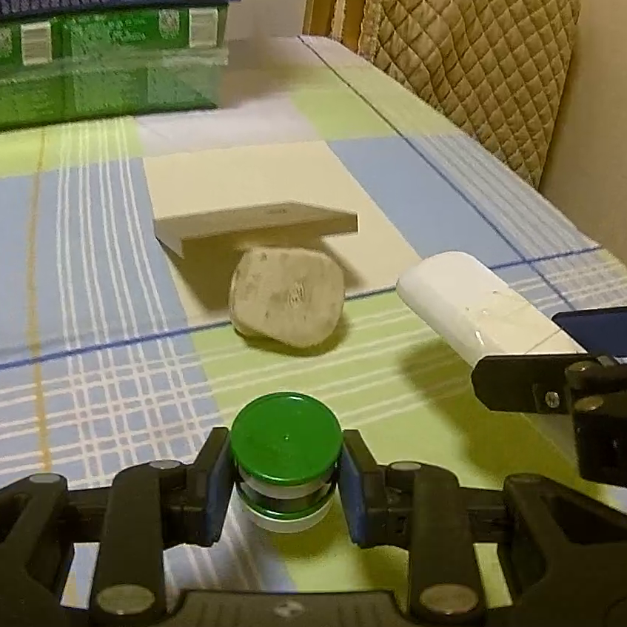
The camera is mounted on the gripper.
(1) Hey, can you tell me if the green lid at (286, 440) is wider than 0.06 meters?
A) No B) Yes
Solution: A
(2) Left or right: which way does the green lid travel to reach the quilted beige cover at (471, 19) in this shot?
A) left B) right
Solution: B
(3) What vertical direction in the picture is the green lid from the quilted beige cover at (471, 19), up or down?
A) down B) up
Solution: A
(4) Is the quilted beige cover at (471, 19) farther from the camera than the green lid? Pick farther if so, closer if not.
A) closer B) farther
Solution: B
